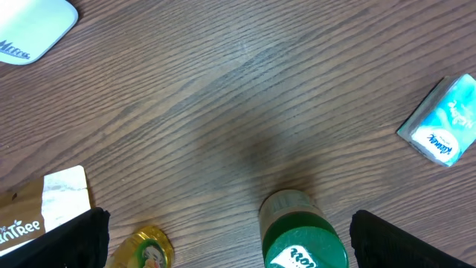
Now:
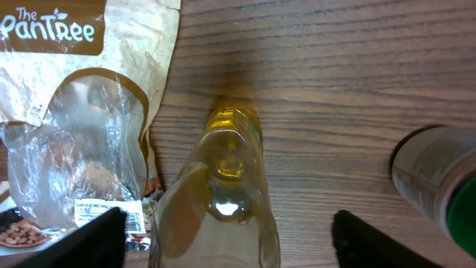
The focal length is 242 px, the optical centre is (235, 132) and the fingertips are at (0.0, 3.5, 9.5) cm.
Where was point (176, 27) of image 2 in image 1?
[88, 198]
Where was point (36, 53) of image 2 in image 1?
[10, 247]
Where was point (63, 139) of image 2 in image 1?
out of view
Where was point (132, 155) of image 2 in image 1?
out of view
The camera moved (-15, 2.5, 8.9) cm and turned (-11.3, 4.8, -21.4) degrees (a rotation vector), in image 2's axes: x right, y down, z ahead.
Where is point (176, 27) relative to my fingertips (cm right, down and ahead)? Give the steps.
Same point in image 1: (88, 198)
Lens distortion: small
With the camera's turn undone = (88, 198) rotated by (11.3, -4.8, 21.4) degrees = (55, 88)
Disparity in x = 55 - 176 = -121 px
Pixels from centre = 55 - 235 = -180 px
Depth = (focal length * move right - pixels from centre * move ahead) / disparity = (242 * (-15) - (-180) * 8.9) / (-121) = (-3630 - (-1602)) / (-121) = -2028 / (-121) = 16.8 cm
Right of the camera = (x - centre x) * depth / focal length = (176 - 235) * 16.8 / 242 = -4.1 cm
Down from the camera = (y - centre y) * depth / focal length = (27 - 132) * 16.8 / 242 = -7.3 cm
From the fingertips = (right, down, depth) - fingertips = (-4.1, -7.3, 16.8) - (0.0, 3.5, 9.5) = (-4.1, -10.8, 7.3) cm
Between the fingers? no
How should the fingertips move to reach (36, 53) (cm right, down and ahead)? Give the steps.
Same point in image 1: (10, 247)
Lens distortion: small
With the camera's turn undone = (10, 247) rotated by (11.3, -4.8, 21.4) degrees = (-41, 106)
Disparity in x = -41 - 36 = -77 px
Pixels from centre = -41 - 235 = -276 px
Depth = (focal length * move right - pixels from centre * move ahead) / disparity = (242 * (-15) - (-276) * 8.9) / (-77) = (-3630 - (-2456.4)) / (-77) = -1173.6 / (-77) = 15.2 cm
Right of the camera: about -12.7 cm
Down from the camera: about -5.1 cm
From the fingertips = (right, down, depth) - fingertips = (-12.7, -5.1, 15.2) - (0.0, 3.5, 9.5) = (-12.7, -8.6, 5.7) cm
Between the fingers? no
